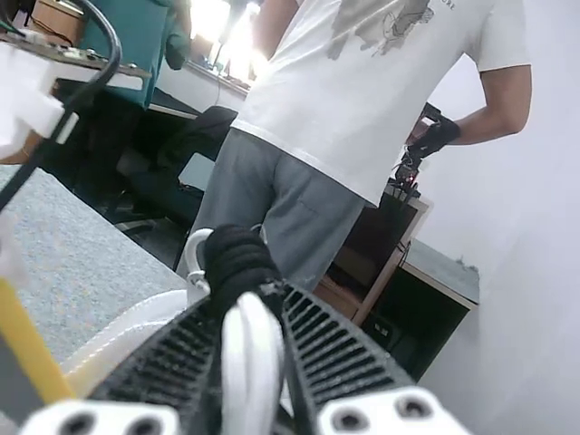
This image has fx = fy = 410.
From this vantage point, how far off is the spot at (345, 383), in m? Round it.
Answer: Approximately 0.09 m.
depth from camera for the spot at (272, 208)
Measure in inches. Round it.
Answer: Estimated at 33 in.
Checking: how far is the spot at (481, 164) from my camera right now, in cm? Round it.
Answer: The depth is 169 cm.
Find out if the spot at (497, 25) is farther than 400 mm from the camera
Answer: yep
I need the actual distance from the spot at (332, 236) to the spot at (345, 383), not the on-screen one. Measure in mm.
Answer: About 754 mm.
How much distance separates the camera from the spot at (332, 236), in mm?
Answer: 838 mm or so.
